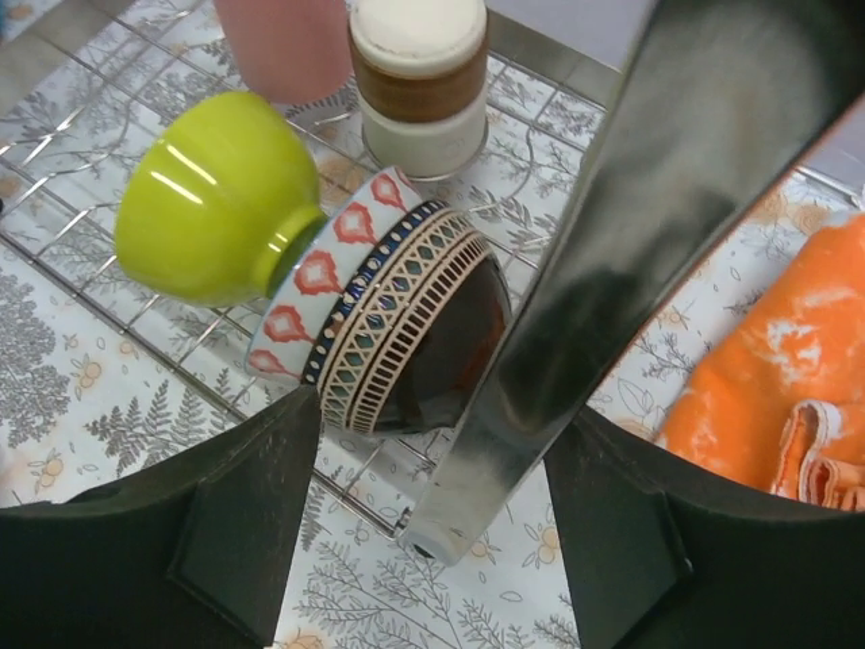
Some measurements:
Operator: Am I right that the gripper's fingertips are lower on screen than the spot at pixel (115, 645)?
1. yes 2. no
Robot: 2
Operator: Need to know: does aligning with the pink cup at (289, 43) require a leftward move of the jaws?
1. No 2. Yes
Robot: 2
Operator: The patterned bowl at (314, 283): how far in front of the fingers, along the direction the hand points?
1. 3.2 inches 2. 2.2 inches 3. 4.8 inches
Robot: 2
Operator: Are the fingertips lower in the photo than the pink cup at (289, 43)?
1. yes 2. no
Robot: 1
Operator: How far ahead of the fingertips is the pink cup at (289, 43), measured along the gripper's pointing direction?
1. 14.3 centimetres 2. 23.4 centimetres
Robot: 2
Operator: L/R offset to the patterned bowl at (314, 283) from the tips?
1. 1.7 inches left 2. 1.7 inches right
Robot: 1
